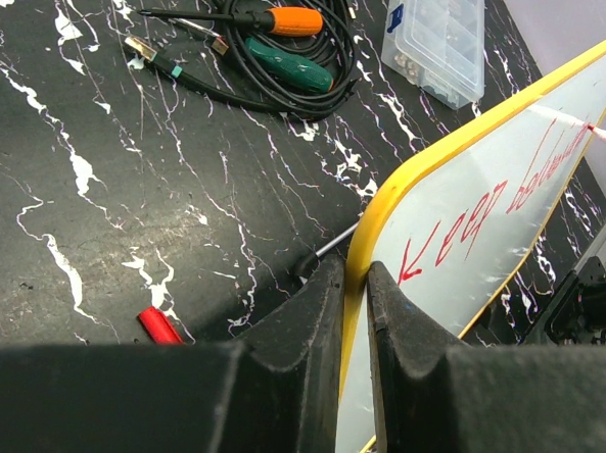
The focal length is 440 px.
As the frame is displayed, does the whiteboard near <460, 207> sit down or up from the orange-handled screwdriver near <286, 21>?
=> Down
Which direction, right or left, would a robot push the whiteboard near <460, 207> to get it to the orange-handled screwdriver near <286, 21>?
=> Left
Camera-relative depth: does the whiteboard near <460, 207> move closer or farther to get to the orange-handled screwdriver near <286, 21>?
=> Farther
